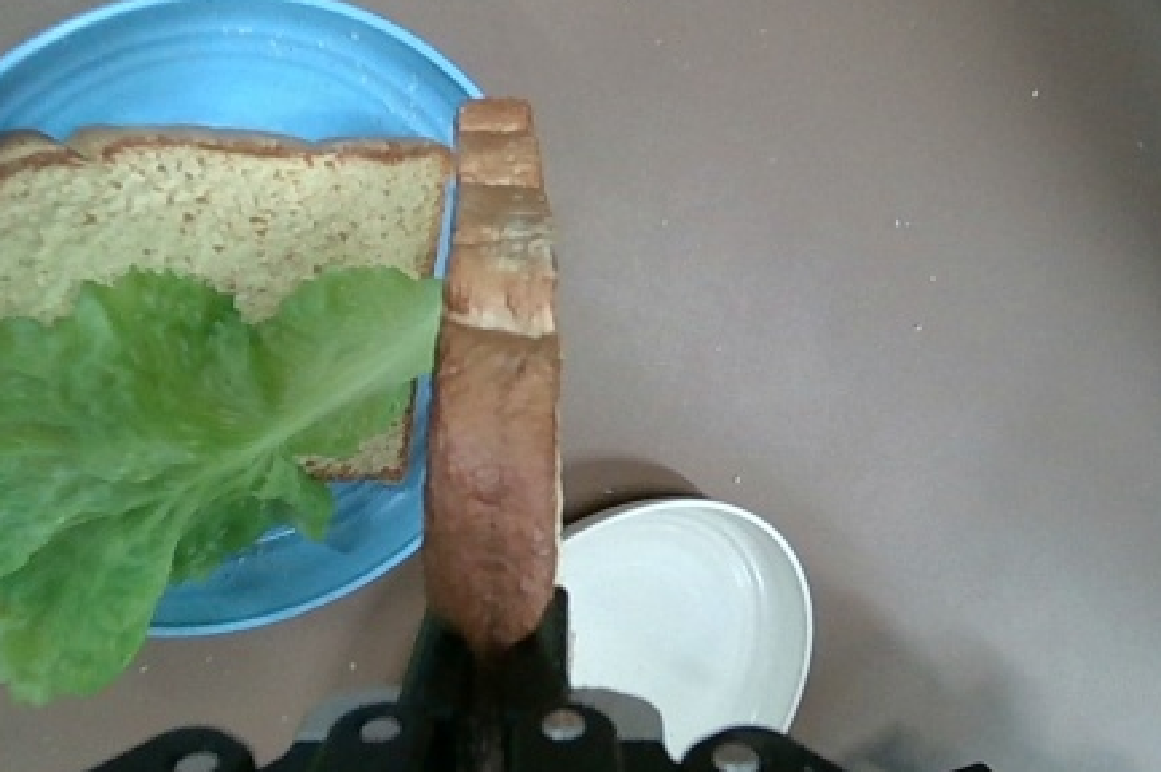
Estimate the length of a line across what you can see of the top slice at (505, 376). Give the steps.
Actual size: about 1.7 cm
Opposite edges: (439, 372), (559, 380)
Size in the image = sqrt((559 - 439)^2 + (380 - 372)^2) = 120 px
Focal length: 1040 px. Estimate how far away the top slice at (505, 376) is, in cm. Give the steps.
Depth = focal length * actual size / size in the image = 1040 * 1.7 / 120 = 14.7 cm
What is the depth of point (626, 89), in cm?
38.0
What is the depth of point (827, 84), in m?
0.42
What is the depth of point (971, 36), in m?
0.46
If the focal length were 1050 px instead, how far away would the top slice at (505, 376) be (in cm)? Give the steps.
Depth = focal length * actual size / size in the image = 1050 * 1.7 / 120 = 14.9 cm
